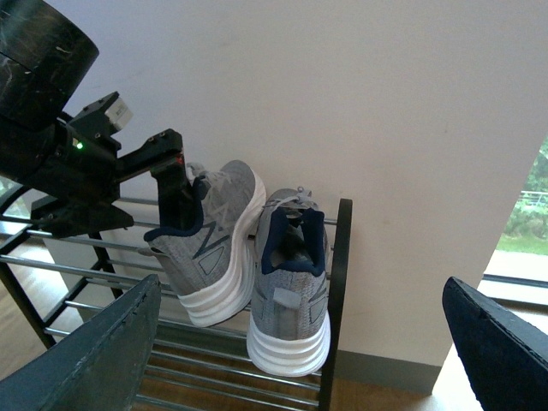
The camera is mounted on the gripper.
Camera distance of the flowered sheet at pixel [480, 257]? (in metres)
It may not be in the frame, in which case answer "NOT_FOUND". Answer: NOT_FOUND
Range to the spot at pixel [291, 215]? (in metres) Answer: 0.349m
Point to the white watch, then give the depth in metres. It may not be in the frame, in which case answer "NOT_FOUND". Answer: NOT_FOUND
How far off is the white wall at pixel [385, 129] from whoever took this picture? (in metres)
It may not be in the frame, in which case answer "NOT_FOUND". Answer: 0.482m
